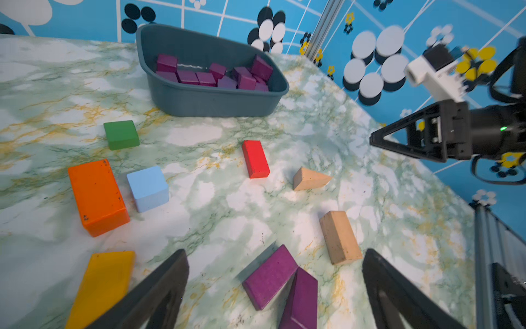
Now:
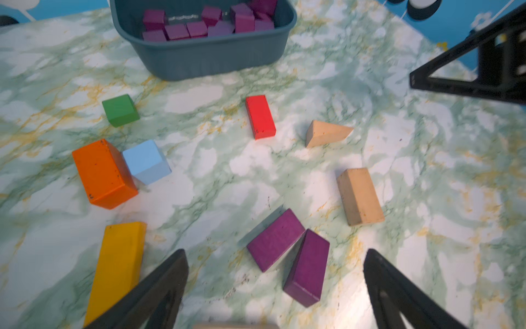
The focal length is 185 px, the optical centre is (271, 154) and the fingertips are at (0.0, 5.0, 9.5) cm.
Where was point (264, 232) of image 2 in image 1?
[261, 268]
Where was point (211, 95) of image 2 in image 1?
[211, 134]
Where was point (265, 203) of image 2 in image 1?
[259, 239]
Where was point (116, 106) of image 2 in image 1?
[119, 130]
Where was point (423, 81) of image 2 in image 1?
[380, 139]
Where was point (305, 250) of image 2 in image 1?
[298, 287]
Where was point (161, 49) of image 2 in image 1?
[176, 88]
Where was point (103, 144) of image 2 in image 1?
[106, 165]
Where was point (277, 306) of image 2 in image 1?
out of view
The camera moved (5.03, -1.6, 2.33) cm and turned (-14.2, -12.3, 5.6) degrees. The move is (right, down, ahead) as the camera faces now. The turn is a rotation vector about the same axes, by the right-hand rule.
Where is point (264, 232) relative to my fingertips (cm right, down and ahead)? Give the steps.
Match in image 1: (261, 268)
Lens distortion: small
Without the rotation = (261, 268) rotated by (14.2, 12.3, -5.6) degrees = (308, 212)
Shift in x = 308 - 264 = 44 px
Pixels from centre = 308 - 271 = 37 px
Depth = (focal length · move right - pixels from centre · move ahead) / shift = (185 · 5.03 - 37 · 2.33) / 44 = (930.55 - 86.21) / 44 = 844.34 / 44 = 19.2 cm
Right of the camera ≈ -0.7 cm
Down from the camera ≈ 7.7 cm
Offset = (right, down, depth) - fingertips = (-0.7, 7.7, 19.2) - (0.0, 5.0, 9.5) = (-0.7, 2.7, 9.7) cm
Between the fingers? no
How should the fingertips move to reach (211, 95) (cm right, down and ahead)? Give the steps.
Match in image 1: (211, 134)
Lens distortion: small
Without the rotation = (211, 134) rotated by (14.2, 12.3, -5.6) degrees = (247, 92)
Shift in x = 247 - 211 = 36 px
Pixels from centre = 247 - 271 = -24 px
Depth = (focal length · move right - pixels from centre · move ahead) / shift = (185 · 5.03 - (-24) · 2.33) / 36 = (930.55 - (-55.92)) / 36 = 986.47 / 36 = 27.4 cm
Right of the camera ≈ -9.0 cm
Down from the camera ≈ -8.1 cm
Offset = (right, down, depth) - fingertips = (-9.0, -8.1, 27.4) - (0.0, 5.0, 9.5) = (-9.0, -13.1, 17.9) cm
Between the fingers? no
